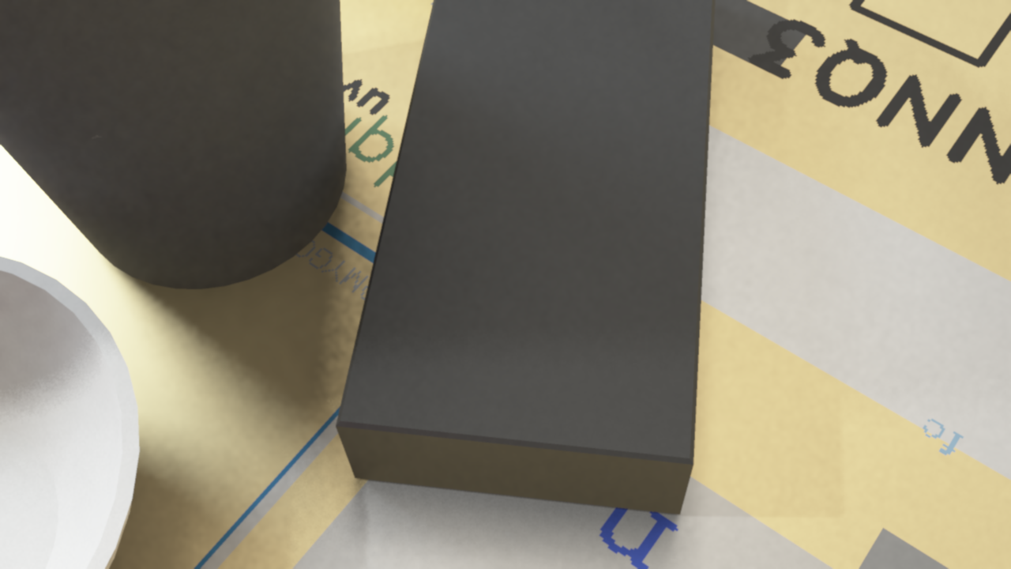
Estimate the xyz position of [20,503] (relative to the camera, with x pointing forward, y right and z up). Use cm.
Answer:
(22.6, -9.7, -4.4)

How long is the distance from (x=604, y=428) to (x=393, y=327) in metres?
0.045

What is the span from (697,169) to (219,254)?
0.103m

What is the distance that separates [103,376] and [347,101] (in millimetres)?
101

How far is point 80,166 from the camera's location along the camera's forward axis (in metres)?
0.208

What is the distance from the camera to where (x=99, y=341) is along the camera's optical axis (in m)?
0.213

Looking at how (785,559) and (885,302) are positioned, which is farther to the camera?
(885,302)

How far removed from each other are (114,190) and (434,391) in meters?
0.072

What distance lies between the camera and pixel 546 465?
0.212 metres

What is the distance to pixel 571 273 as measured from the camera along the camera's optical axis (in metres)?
0.224

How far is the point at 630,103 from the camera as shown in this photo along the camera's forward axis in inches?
9.72

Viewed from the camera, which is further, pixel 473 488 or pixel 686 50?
pixel 686 50

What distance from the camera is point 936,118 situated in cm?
27.5

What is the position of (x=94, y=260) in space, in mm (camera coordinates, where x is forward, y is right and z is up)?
(261, -95, 6)

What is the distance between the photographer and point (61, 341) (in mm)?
224

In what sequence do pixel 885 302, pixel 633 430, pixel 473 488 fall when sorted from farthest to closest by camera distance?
pixel 885 302
pixel 473 488
pixel 633 430

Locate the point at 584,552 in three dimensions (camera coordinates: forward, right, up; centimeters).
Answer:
(22.1, 1.5, -5.2)

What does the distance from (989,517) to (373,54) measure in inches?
7.10

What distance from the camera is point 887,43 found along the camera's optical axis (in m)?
0.289

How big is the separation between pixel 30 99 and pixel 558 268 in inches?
3.95

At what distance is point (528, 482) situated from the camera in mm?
219

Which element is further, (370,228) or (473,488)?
(370,228)

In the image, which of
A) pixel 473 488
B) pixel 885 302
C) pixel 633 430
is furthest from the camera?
pixel 885 302
